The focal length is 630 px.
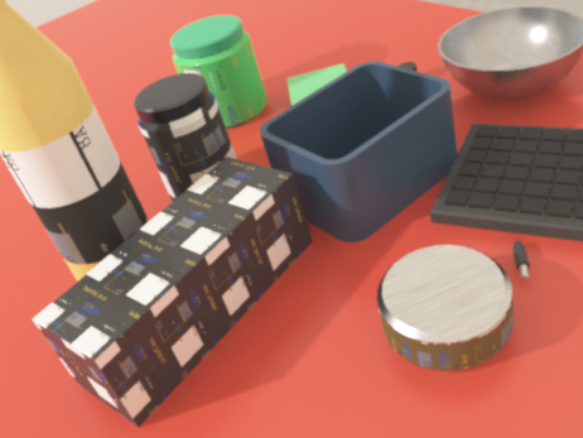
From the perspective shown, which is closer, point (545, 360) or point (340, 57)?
point (545, 360)

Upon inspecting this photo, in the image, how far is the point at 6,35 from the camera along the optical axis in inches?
16.26

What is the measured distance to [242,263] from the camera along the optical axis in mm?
464

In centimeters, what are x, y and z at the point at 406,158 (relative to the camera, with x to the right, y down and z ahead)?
(9.3, -4.9, 50.8)

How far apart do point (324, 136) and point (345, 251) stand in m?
0.128

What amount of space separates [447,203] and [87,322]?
0.917ft

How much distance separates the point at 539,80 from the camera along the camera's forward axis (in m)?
0.567

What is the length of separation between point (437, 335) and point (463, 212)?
0.455 feet

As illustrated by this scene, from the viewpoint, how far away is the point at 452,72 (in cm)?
60.7

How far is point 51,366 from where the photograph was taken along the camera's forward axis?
1.602 feet

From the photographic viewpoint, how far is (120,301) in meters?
0.416

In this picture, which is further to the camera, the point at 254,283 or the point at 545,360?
the point at 254,283

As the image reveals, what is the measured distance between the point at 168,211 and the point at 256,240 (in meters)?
0.073

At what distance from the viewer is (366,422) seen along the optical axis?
0.387 metres

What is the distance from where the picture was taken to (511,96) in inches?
23.31

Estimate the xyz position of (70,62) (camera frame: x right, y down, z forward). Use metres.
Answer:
(-0.158, -0.112, 0.449)
